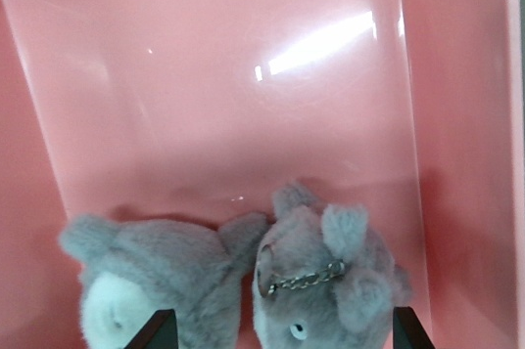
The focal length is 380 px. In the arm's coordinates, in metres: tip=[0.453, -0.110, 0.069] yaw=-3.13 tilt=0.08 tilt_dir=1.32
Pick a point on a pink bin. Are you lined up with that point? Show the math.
Pink bin: at (180, 78)
Going straight down, the gripper lands at: (285, 312)
Error right in the picture ≈ -0.062 m
Error up in the picture ≈ 0.106 m
Picture right, in the arm's axes = (cos(yaw), sin(yaw)) = (cos(-3.13), sin(-3.13)) = (-1.000, -0.012)
Picture up, in the arm's axes = (-sin(yaw), cos(yaw)) = (0.012, -1.000)
Move = error right · picture right + error up · picture up = -0.062 · (-1.000, -0.012) + 0.106 · (0.012, -1.000) = (0.063, -0.105) m
Target = tip + move = (0.453, -0.110) + (0.063, -0.105) = (0.516, -0.215) m
Distance to move = √(0.063² + (-0.105)²) = 0.122 m
Lined up (within 0.02 m)? 0.122 ≥ 0.02, so no
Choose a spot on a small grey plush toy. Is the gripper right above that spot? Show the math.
Small grey plush toy: at (330, 283)
Going straight down, the gripper lands at: (285, 312)
Error right in the picture ≈ 0.020 m
Error up in the picture ≈ 0.012 m
Picture right, in the arm's axes = (cos(yaw), sin(yaw)) = (cos(-3.13), sin(-3.13)) = (-1.000, -0.012)
Picture up, in the arm's axes = (-sin(yaw), cos(yaw)) = (0.012, -1.000)
Move = error right · picture right + error up · picture up = 0.020 · (-1.000, -0.012) + 0.012 · (0.012, -1.000) = (-0.020, -0.012) m
Target = tip + move = (0.453, -0.110) + (-0.020, -0.012) = (0.433, -0.122) m
Distance to move = √((-0.020)² + (-0.012)²) = 0.023 m
Lined up (within 0.02 m)? 0.023 ≥ 0.02, so no
